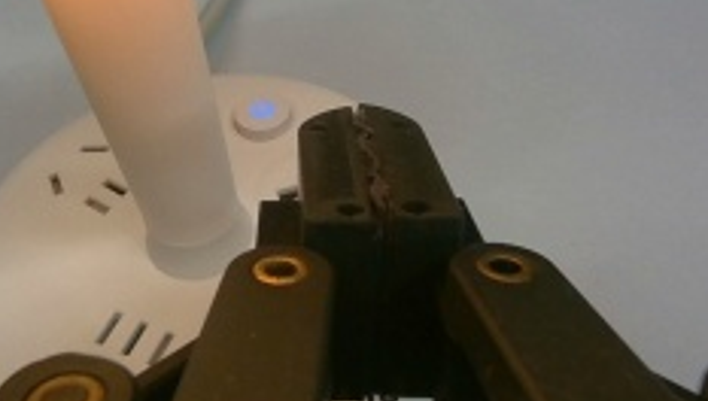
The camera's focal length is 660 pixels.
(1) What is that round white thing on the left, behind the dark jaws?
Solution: It is a white base with socket-like slots and an upright stem, and it looks like the base of a lamp with built-in power outlets.
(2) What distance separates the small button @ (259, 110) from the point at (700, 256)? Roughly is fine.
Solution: 0.12 m.
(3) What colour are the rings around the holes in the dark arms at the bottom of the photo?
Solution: The rings are a gold or brass colour.
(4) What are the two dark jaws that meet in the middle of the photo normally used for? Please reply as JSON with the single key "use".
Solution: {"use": "gripping and holding objects"}
